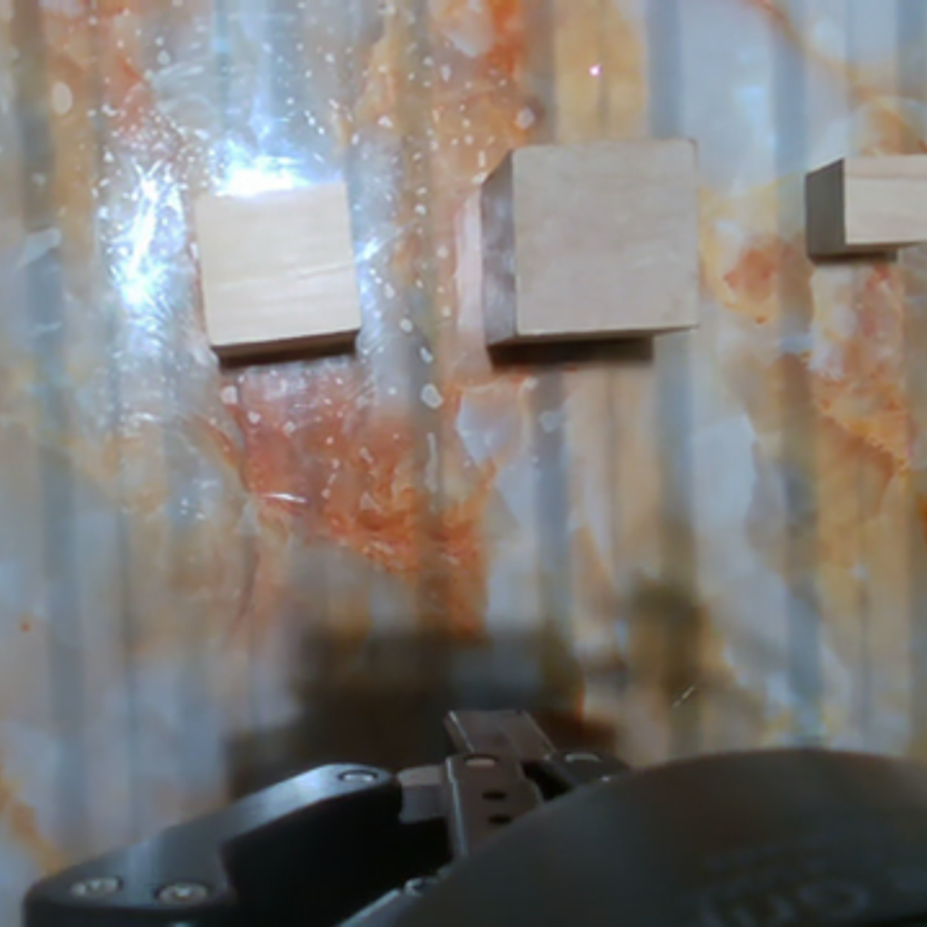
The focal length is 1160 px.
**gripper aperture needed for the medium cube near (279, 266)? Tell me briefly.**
Looks like 4.9 centimeters.

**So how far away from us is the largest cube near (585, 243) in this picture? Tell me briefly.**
36.2 centimeters, roughly.

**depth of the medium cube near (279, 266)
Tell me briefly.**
Close to 37.4 centimeters.

